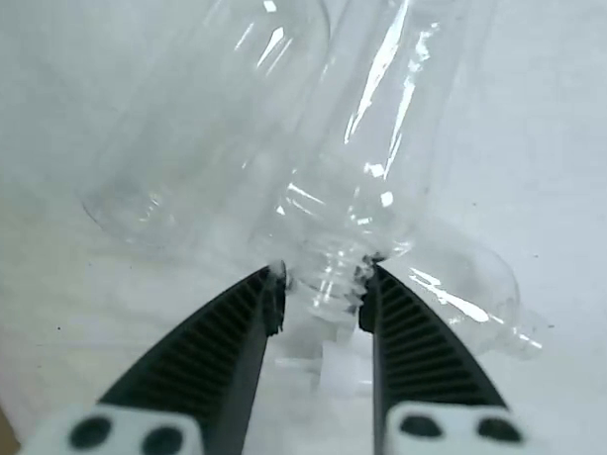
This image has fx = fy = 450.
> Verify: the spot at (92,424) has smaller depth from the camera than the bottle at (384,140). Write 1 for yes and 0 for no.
1
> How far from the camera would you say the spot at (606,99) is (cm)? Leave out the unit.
16.8
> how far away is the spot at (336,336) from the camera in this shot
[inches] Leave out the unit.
7.5
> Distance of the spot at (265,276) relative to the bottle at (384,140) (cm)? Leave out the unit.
7.2
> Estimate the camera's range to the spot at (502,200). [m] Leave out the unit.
0.177
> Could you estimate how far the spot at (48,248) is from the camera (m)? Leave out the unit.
0.190
